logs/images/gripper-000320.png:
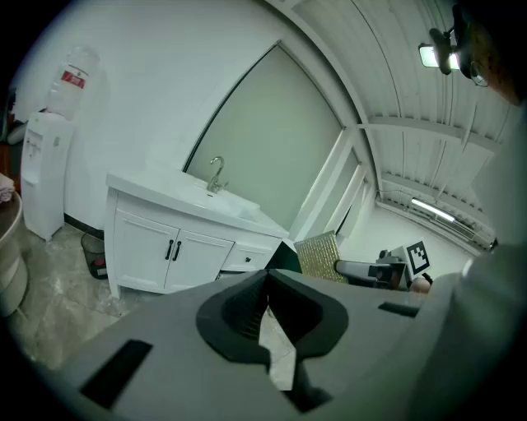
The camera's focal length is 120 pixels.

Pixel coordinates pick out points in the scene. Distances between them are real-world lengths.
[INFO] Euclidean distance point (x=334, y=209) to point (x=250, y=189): 196.5 centimeters.
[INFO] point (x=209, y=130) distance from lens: 91.2 centimeters.
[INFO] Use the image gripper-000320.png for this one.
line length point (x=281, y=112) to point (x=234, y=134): 60.8 centimeters.
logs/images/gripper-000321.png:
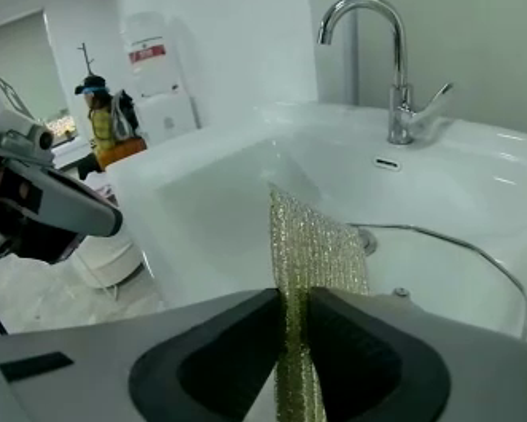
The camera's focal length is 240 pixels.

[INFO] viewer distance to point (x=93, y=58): 267.7 centimeters.
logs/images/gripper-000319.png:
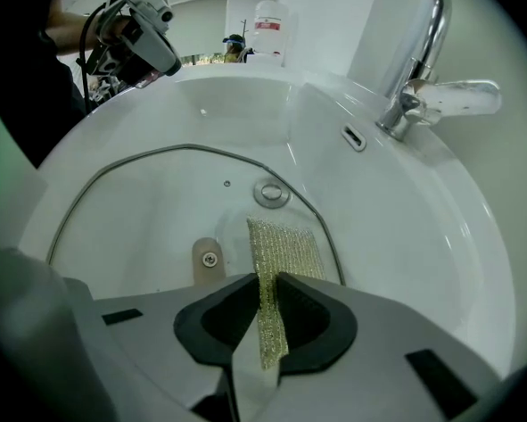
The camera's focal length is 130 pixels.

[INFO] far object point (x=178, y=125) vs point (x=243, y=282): Point (x=178, y=125).
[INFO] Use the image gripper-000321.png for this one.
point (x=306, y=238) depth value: 13.4 centimeters.
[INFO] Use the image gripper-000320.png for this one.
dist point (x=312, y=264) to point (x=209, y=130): 119.5 centimeters.
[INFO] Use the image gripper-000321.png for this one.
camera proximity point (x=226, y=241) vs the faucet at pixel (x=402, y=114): The faucet at pixel (x=402, y=114).
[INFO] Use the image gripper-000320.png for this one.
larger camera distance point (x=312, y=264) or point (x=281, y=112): Point (x=281, y=112).
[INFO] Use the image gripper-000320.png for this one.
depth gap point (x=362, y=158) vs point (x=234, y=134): 109.9 centimeters.
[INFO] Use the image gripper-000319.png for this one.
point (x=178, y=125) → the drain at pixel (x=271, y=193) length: 28.8 centimeters.
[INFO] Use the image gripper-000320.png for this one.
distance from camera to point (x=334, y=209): 242.4 centimeters.
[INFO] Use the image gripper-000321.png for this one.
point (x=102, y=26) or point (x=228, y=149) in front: Point (x=228, y=149).
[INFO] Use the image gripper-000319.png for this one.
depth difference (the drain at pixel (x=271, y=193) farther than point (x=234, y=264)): 6.6 centimeters.
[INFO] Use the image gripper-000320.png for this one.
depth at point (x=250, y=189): 134.6 centimeters.
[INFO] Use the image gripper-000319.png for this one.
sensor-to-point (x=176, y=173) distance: 23.4 centimeters.
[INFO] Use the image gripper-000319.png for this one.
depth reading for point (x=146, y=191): 20.5 centimeters.
